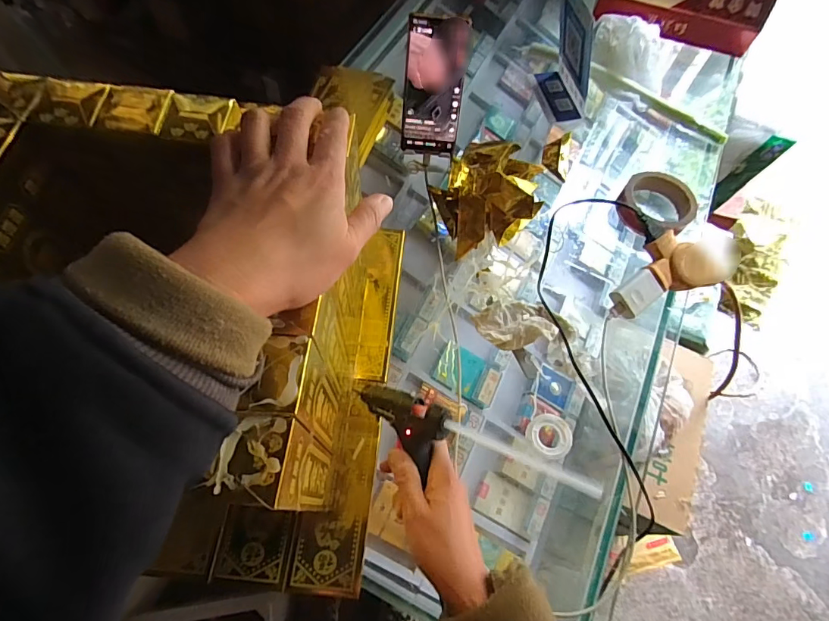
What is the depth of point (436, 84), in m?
0.565
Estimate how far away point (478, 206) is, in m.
0.579
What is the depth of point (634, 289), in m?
0.537
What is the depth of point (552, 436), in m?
0.480
